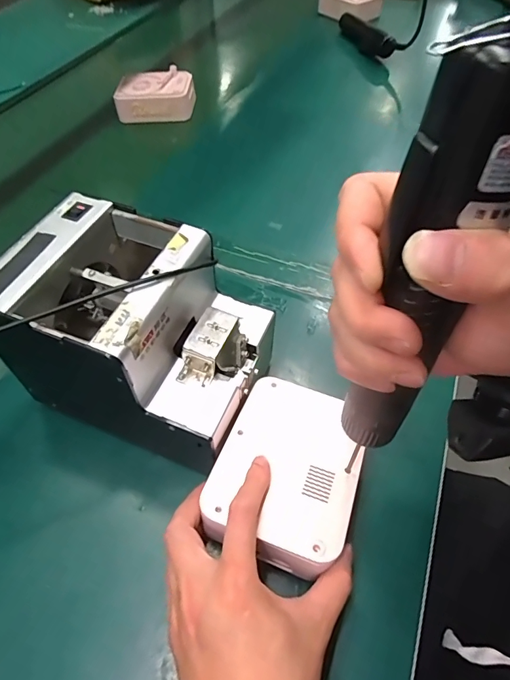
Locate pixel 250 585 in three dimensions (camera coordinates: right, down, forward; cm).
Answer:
(-0.2, 13.8, 24.0)

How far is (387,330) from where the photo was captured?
0.17m

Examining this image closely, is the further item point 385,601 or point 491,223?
point 385,601

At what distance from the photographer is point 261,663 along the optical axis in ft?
0.71

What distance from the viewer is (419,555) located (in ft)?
1.02

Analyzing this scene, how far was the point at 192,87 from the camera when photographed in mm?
742

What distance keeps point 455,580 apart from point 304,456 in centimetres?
24.5

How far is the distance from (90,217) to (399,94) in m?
0.67

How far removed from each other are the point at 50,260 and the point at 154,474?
18.6cm

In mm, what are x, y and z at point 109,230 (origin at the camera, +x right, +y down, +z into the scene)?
(-116, -87, 340)

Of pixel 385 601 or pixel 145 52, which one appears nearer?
pixel 385 601

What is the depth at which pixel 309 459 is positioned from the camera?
0.31 meters

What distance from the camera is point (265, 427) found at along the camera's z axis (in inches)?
12.95

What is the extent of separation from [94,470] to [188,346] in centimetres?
14.3

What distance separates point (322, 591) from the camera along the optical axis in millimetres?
259

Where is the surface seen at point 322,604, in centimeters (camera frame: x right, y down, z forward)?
(4.0, 15.7, 25.3)

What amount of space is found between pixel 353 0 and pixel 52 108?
0.69m

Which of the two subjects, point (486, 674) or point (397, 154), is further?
point (397, 154)

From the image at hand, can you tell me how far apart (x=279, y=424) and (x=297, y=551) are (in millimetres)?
93

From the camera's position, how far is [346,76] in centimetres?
83.6

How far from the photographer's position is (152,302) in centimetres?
27.7

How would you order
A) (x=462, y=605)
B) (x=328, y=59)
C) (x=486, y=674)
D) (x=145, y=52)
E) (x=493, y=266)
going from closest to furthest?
(x=493, y=266) < (x=486, y=674) < (x=462, y=605) < (x=328, y=59) < (x=145, y=52)

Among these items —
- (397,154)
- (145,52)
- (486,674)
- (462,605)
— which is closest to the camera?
(486,674)
